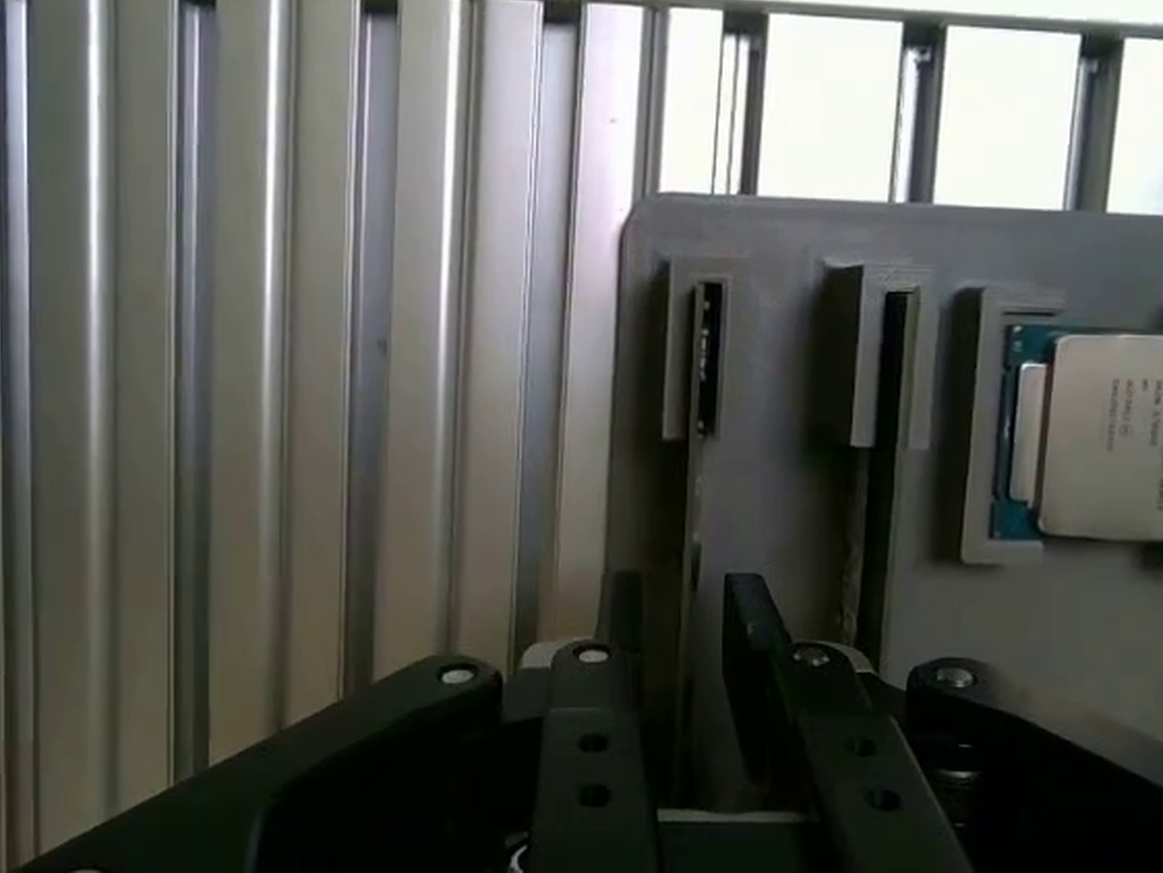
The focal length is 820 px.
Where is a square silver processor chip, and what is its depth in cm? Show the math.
Pixel: (1141, 402)
Endpoints: (1127, 541), (1145, 335)
Apparent span = sqrt((1145 - 1127)**2 + (541 - 335)**2) = 207 px
Physical span ~ 4.3 cm
Distance = focal length * physical span / apparent span = 820 * 4.3 / 207 = 17.0 cm
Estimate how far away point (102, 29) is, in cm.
18.1
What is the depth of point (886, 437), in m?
0.157
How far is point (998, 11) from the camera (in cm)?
18.0
